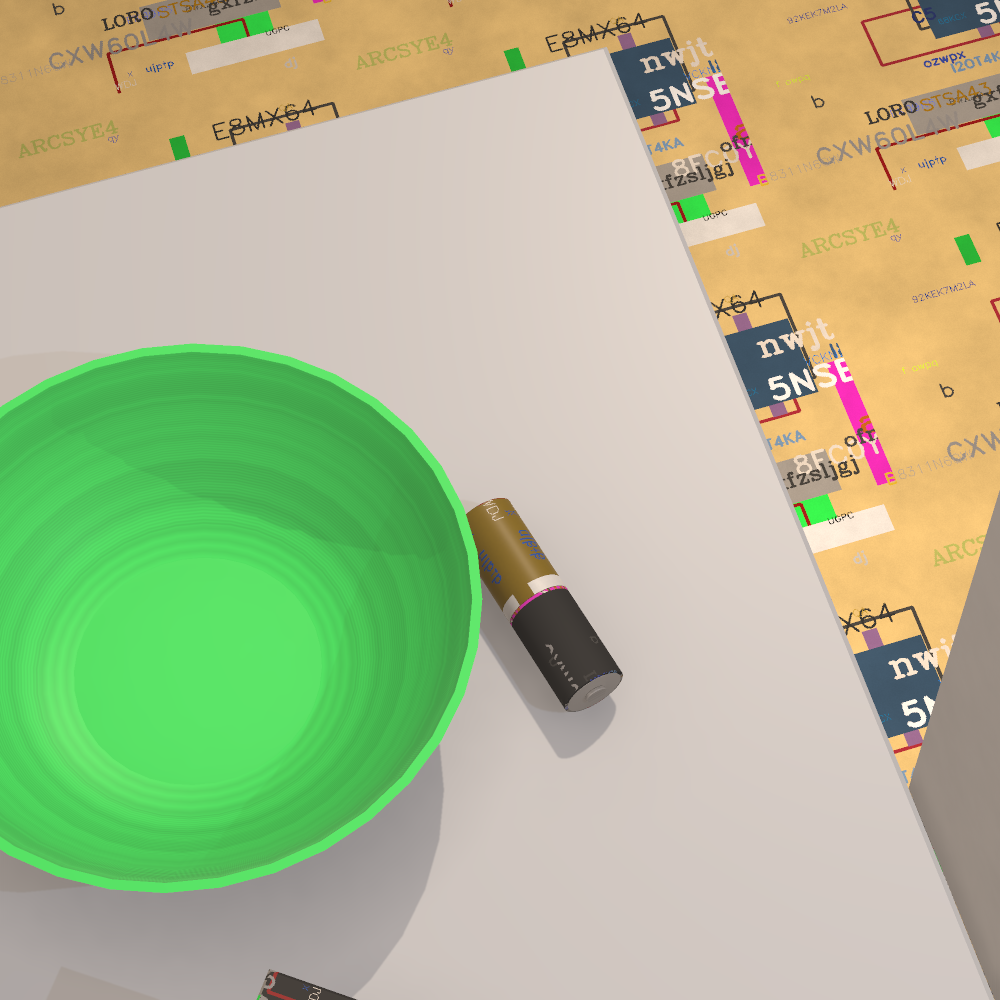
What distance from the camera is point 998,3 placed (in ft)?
6.92

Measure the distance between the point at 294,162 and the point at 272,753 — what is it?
222 millimetres

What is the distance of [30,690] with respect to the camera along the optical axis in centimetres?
84.9

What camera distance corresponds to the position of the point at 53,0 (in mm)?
2127

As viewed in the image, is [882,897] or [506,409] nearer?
[882,897]

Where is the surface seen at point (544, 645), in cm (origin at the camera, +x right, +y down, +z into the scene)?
(1.4, 4.5, 84.0)

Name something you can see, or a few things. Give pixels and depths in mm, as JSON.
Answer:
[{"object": "bowl", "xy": [218, 615], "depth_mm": 863}]

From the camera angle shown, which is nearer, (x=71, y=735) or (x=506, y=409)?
(x=71, y=735)

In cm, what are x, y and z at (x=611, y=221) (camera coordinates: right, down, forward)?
(3.8, -9.5, 93.4)

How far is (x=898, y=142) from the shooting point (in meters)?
2.05

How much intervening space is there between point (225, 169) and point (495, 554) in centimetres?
18.7

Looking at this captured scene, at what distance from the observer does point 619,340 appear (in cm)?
91.2

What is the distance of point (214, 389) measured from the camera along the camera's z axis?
861mm

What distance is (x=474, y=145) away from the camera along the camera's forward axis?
3.115 feet

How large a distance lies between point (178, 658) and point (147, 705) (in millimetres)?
18

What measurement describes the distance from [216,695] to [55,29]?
1.36 m

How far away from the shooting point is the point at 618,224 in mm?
933

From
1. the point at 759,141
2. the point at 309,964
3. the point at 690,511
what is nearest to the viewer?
the point at 309,964
